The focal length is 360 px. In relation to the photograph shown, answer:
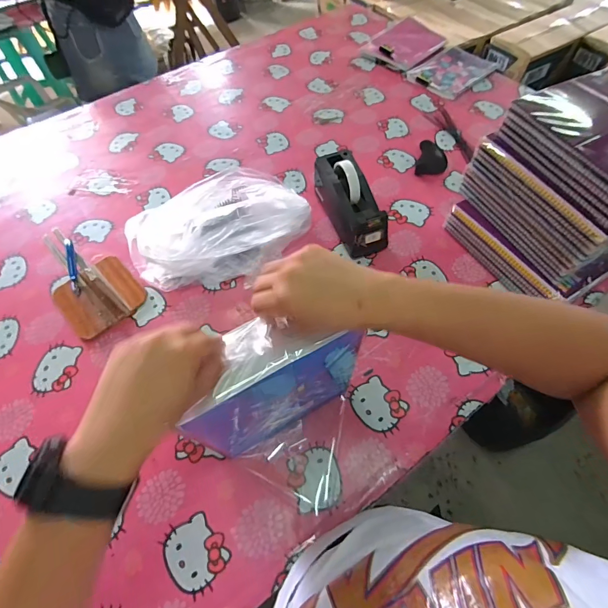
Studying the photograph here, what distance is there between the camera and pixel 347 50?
43.13 inches

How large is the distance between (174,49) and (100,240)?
1.73 metres

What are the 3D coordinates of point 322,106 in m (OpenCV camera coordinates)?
(0.048, -0.526, 0.952)

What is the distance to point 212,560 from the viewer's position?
464 millimetres

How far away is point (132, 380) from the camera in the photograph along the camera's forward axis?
0.806ft

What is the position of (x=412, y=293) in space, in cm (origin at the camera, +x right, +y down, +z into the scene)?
(9.0, -0.8, 29.5)

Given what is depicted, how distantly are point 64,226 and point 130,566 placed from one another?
65.9cm

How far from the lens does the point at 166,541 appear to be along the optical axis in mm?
475

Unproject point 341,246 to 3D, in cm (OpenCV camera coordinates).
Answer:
(7.5, -11.5, 71.4)

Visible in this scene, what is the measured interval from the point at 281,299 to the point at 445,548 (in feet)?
0.69

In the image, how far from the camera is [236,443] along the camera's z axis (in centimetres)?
53.0

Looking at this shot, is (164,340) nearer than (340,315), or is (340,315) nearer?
(164,340)

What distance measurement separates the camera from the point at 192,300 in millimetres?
664

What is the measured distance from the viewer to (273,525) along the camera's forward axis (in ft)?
1.58

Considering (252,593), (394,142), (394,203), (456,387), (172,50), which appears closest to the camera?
(252,593)

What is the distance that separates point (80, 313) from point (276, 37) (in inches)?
42.16

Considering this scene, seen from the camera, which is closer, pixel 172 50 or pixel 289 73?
pixel 289 73

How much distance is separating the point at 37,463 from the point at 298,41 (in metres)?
1.31

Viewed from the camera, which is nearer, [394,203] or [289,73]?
[394,203]

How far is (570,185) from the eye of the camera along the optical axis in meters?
0.50

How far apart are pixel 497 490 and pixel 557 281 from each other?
95.8 cm

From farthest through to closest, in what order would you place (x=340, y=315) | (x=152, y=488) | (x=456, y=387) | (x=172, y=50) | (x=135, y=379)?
1. (x=172, y=50)
2. (x=456, y=387)
3. (x=152, y=488)
4. (x=340, y=315)
5. (x=135, y=379)

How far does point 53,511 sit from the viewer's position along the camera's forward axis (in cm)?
21.2
